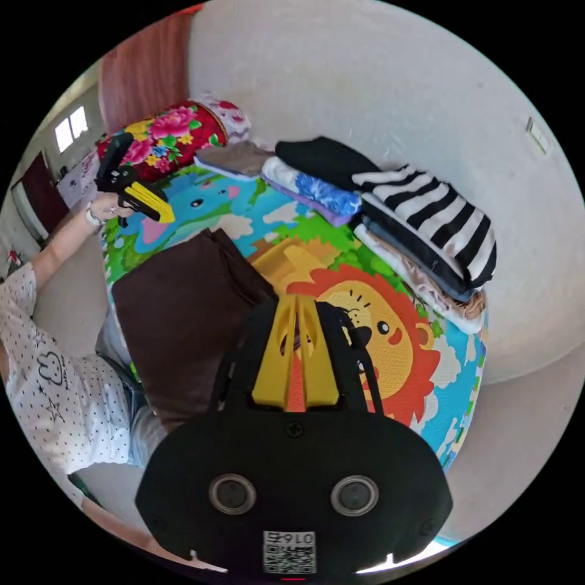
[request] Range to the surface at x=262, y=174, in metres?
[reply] 0.722
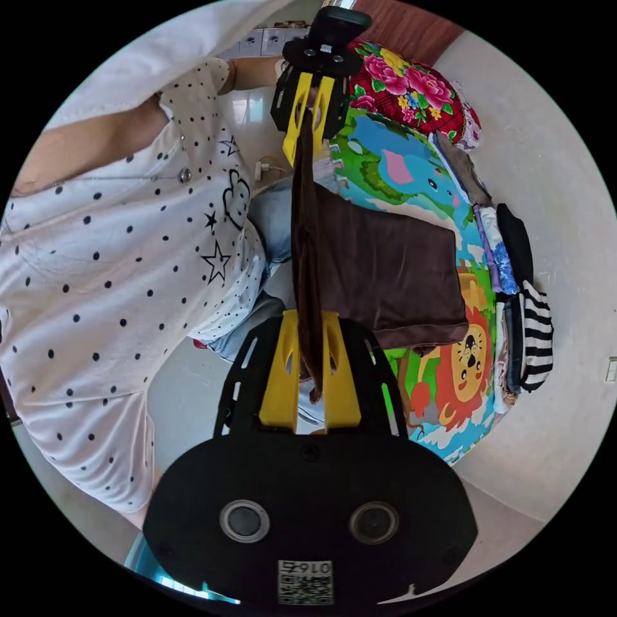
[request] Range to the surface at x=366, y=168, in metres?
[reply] 0.559
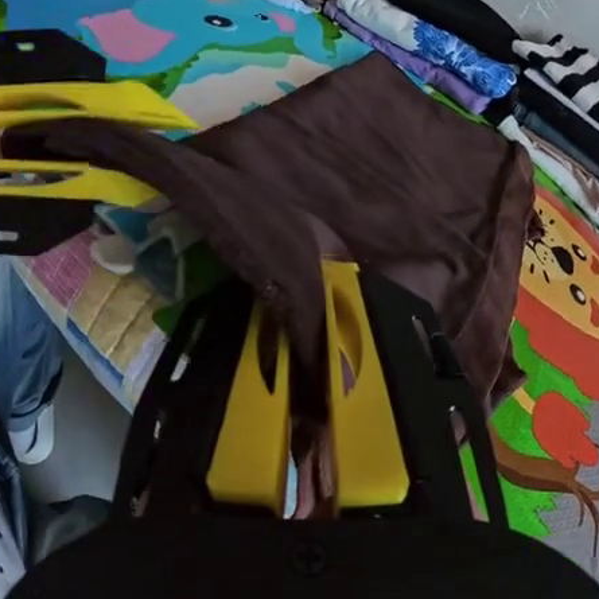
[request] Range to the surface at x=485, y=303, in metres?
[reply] 0.431
